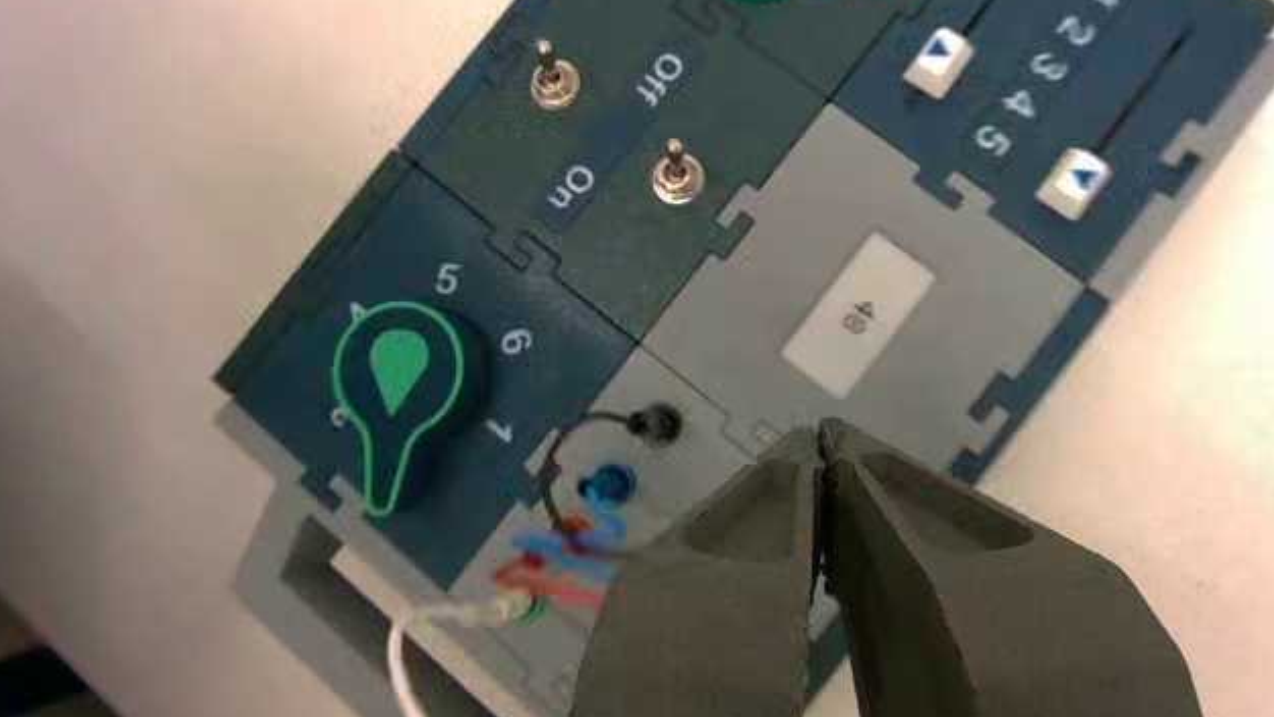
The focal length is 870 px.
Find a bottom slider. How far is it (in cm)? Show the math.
Location: (1077, 184)
Edge pixels: (1054, 209), (1094, 155)
Size in the image = √((1094 − 1054)² + (209 − 155)²) = 67 px
Real size ≈ 1.9 cm
Distance from the camera = focal length × real size ÷ size in the image = 870 × 1.9 ÷ 67 = 24.7 cm
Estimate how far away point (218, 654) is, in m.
0.364
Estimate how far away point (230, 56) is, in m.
0.401
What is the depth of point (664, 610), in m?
0.077
